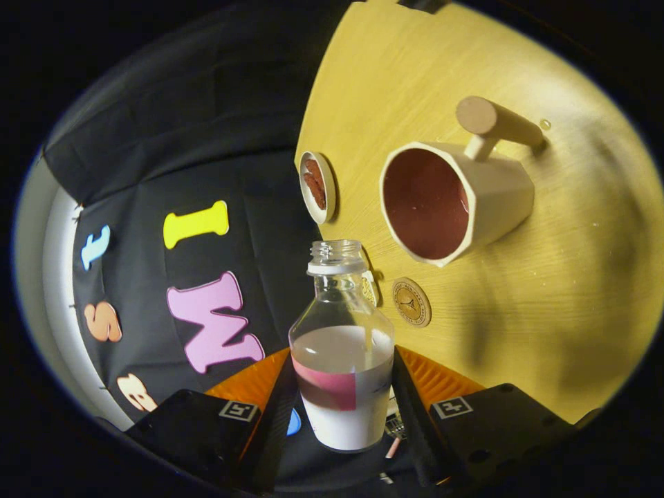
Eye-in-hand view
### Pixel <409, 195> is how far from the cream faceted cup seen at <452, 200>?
Close to 3.8 cm.

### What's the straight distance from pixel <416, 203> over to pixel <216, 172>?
Straight line: 99.8 cm.

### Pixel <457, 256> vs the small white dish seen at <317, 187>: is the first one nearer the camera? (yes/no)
yes

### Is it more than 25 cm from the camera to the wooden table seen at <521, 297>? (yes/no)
no

